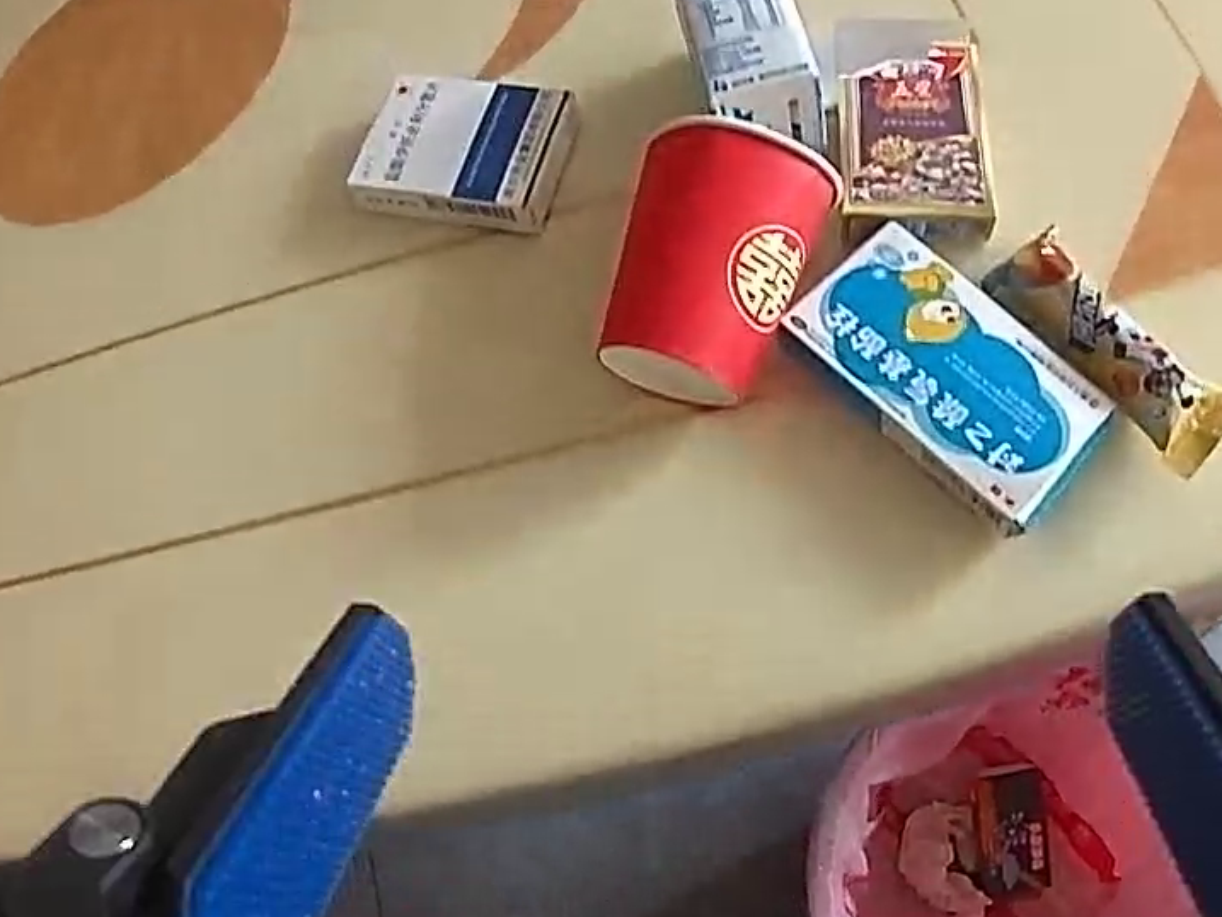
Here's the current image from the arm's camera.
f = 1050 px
wondering how long the red paper cup near (733, 205) is 9.7 cm
Guess how far the red paper cup near (733, 205) is from the lens. 34.5 cm
Does the red paper cup near (733, 205) stretch wider than 10 cm? no
